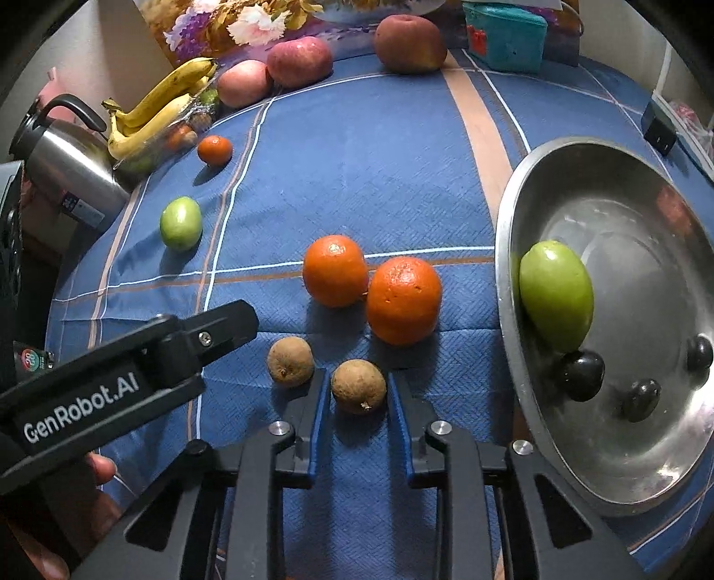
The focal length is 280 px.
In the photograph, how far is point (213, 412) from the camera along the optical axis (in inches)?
6.03

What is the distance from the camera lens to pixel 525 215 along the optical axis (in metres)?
0.12

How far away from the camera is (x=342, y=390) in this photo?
0.12 m

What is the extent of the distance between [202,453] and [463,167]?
0.659ft

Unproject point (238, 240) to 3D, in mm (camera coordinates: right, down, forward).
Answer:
(-88, -49, 187)

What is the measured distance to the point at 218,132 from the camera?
25.5cm

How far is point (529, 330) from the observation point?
11.0 centimetres

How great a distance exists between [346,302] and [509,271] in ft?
0.26

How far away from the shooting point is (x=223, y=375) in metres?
0.16

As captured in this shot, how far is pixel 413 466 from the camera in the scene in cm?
6.8

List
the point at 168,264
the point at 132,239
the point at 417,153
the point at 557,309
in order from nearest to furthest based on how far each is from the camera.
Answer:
1. the point at 557,309
2. the point at 417,153
3. the point at 168,264
4. the point at 132,239

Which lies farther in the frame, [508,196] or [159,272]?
[159,272]

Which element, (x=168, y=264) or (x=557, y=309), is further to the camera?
(x=168, y=264)

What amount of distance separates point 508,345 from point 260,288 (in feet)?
0.47

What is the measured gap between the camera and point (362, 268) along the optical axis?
0.13 metres

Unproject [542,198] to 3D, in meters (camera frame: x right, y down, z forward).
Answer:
(0.110, -0.064, 0.124)

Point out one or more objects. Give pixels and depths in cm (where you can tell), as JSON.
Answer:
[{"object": "steel kettle", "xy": [67, 164]}, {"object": "teal box", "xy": [504, 35]}, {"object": "green fruit", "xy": [557, 294], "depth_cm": 9.3}, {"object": "black adapter", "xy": [660, 127]}, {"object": "small brown fruit", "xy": [359, 386], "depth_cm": 11.7}, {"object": "steel bowl", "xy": [504, 249], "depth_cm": 10.6}]
